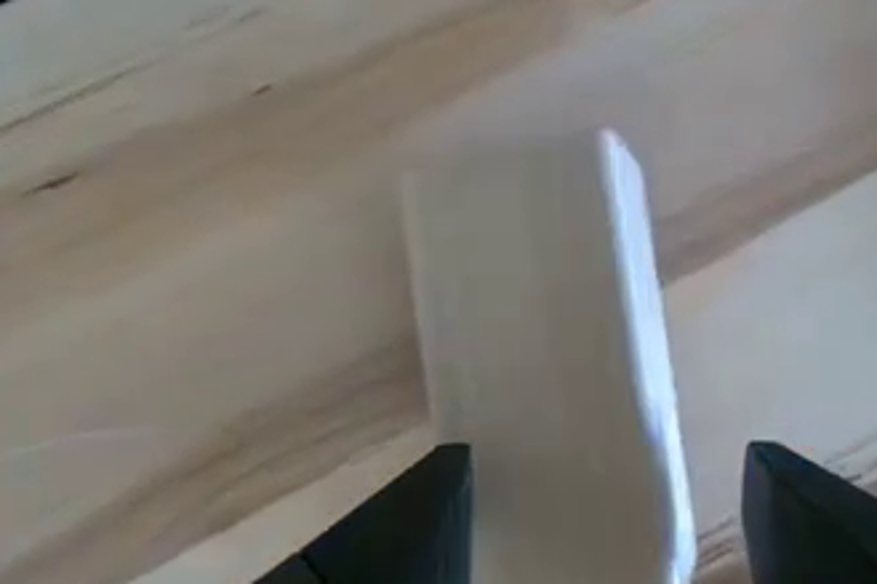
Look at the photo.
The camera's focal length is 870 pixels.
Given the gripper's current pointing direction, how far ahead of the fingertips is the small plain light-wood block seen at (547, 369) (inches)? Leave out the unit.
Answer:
0.5
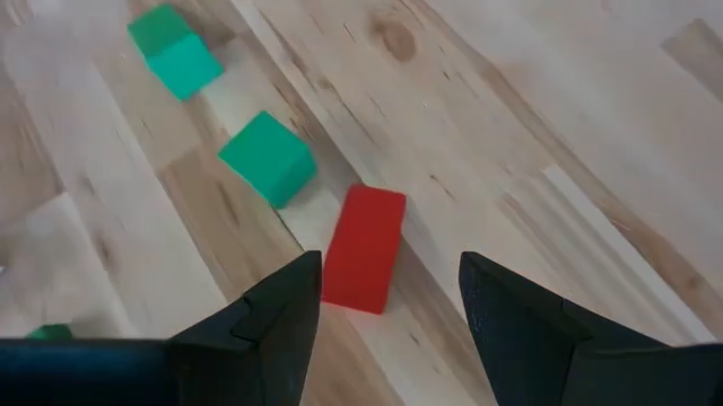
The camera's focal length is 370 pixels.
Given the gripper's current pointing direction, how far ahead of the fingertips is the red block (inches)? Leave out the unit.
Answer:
2.0
